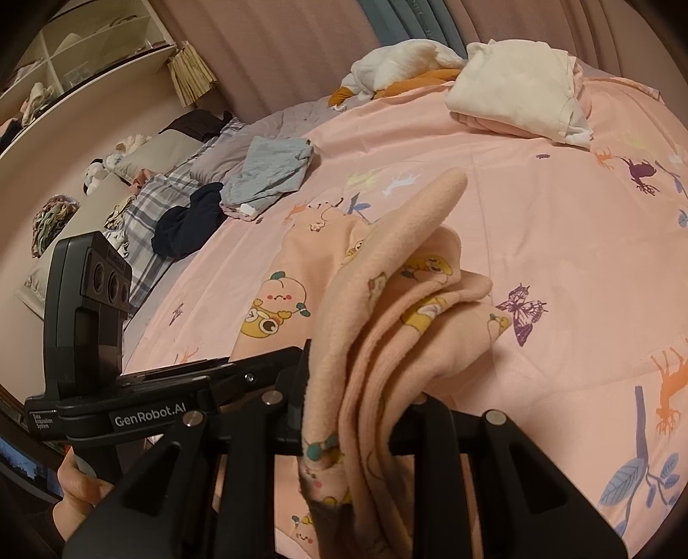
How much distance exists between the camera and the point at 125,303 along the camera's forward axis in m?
0.14

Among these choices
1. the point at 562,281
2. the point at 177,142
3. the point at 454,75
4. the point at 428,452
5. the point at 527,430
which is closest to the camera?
the point at 428,452

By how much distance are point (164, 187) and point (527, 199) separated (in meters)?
1.12

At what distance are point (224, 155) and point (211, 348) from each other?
812 millimetres

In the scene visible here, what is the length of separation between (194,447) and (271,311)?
0.11 meters

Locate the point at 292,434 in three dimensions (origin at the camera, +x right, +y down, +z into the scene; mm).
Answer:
(-15, 44, 65)

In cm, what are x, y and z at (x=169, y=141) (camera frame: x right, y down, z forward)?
(-92.6, -72.9, 100.3)

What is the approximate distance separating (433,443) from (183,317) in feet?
1.71

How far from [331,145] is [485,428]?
678 millimetres

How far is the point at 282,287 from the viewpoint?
0.555 ft

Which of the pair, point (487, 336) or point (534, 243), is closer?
point (487, 336)

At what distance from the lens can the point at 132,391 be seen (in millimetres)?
74

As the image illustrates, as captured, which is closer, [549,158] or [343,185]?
[549,158]

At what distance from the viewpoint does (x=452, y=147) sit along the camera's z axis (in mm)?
418

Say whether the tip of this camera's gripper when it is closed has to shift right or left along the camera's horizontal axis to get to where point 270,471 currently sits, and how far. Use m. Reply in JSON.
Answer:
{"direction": "left", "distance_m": 0.020}

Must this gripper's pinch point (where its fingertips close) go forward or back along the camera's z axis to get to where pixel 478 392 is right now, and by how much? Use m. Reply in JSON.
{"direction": "forward", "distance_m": 0.032}

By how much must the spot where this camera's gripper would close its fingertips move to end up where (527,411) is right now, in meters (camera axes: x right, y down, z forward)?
(0.125, 0.054, 0.003)

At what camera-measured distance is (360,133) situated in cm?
55.9

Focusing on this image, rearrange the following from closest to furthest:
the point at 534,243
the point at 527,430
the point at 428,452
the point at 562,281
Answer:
1. the point at 428,452
2. the point at 527,430
3. the point at 562,281
4. the point at 534,243

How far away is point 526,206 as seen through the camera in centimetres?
25.0

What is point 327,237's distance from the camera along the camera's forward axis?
0.629 feet

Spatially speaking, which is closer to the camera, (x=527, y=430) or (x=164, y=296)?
(x=527, y=430)

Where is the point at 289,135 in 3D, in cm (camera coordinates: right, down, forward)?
(-23.6, -61.0, 96.8)

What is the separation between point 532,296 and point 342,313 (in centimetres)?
20.0

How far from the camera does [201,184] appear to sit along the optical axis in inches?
36.06

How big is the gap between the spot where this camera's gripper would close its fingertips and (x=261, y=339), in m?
0.06

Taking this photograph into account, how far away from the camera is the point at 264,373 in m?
0.13
